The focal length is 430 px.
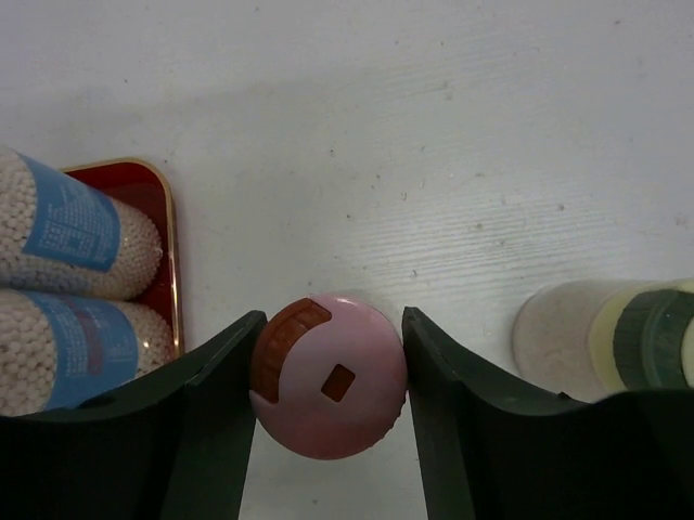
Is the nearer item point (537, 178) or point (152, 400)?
point (152, 400)

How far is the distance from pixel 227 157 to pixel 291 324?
17.1 centimetres

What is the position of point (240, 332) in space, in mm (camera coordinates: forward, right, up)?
(119, -30, -19)

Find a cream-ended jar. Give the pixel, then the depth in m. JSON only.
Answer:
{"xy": [590, 341], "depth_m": 0.147}

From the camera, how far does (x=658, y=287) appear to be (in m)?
0.127

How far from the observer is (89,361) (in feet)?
0.547

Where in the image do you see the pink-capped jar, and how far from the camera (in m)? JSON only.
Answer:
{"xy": [329, 376], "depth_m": 0.113}

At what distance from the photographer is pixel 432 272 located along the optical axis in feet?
0.766

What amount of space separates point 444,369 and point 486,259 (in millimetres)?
154

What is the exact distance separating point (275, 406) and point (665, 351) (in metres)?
0.109

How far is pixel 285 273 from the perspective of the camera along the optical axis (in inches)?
9.50

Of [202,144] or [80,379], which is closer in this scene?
[80,379]

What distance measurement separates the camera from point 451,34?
254mm

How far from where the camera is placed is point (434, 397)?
99mm

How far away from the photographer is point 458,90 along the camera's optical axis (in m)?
0.248

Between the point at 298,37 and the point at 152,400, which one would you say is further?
the point at 298,37

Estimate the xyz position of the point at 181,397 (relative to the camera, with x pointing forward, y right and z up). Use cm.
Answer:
(7.8, -3.1, -2.4)

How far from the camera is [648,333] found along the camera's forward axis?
12.0cm

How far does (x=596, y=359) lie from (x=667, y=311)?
31mm
